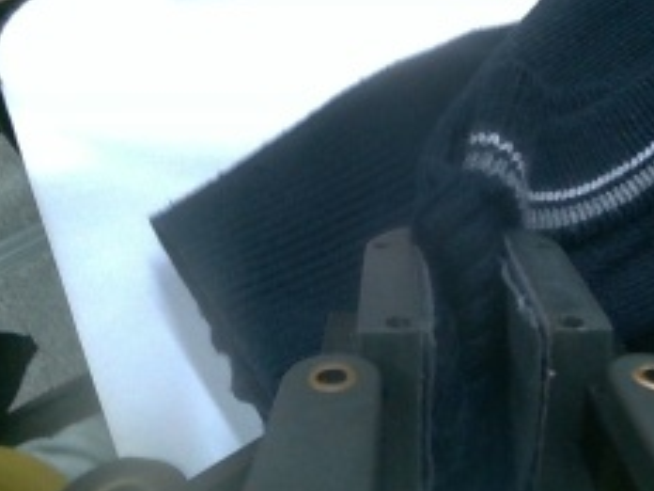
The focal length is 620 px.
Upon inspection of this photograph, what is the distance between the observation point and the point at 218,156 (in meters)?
0.275

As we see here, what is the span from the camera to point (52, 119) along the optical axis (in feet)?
1.030

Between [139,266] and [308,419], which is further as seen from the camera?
[139,266]

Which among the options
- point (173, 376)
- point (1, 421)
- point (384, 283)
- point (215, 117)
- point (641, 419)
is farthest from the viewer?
point (1, 421)

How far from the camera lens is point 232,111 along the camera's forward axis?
296 mm

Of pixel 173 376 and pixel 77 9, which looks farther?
pixel 77 9

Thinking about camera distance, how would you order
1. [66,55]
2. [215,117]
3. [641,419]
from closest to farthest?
[641,419] → [215,117] → [66,55]

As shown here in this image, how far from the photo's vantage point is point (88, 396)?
0.447 meters

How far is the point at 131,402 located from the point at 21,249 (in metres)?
1.263

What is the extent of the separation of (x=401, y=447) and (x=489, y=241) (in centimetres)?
4.4

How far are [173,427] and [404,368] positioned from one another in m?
0.127

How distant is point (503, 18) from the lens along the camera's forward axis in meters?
0.314

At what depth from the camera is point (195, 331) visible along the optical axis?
21.0 centimetres

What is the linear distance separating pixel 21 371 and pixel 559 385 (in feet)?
1.537

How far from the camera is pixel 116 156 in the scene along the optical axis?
28.6 centimetres

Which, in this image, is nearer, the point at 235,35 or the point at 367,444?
the point at 367,444

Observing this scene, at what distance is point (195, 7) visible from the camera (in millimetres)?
376

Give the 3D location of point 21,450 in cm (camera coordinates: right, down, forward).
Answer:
(-16.3, 11.0, 35.2)

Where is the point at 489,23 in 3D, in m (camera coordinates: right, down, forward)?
(0.085, -0.116, 0.313)

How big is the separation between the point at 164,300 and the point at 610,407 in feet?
0.587

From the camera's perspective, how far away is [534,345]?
0.257 feet

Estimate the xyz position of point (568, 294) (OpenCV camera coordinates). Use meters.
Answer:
(0.033, 0.007, 0.081)
